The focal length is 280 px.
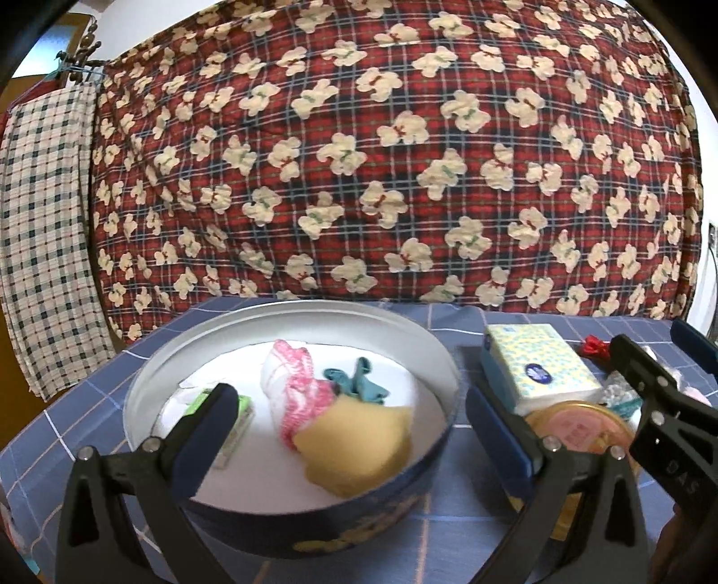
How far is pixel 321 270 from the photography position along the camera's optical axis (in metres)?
0.484

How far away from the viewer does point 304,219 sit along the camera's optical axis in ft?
1.455

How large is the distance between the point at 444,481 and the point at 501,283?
1.226 ft

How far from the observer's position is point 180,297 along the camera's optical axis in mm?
608

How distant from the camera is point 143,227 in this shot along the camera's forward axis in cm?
55.3

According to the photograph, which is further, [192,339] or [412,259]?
[412,259]

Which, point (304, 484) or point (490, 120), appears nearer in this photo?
point (304, 484)

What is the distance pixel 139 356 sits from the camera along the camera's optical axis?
1.056 feet

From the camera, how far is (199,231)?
51.4 centimetres

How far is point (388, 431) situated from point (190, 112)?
644mm

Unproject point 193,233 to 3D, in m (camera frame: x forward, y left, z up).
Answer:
(0.536, 0.360, 0.168)

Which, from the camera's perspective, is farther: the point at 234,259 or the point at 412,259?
the point at 234,259

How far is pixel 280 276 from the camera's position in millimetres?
516

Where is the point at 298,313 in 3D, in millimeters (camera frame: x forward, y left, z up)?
(335, 65, -7)

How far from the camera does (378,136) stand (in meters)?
0.365

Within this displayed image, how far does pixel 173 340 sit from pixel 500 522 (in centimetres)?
32.6

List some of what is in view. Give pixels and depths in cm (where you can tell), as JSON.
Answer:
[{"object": "round metal tin", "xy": [135, 395], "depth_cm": 17.2}, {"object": "checked towel", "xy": [40, 224]}, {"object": "green tissue pack", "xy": [243, 414]}, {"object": "white-and-pink cloth", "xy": [292, 381], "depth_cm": 20.2}, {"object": "yellow sponge", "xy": [359, 449], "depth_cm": 15.4}, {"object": "teal cloth", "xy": [359, 381], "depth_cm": 19.7}]

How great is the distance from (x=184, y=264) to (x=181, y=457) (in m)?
0.648
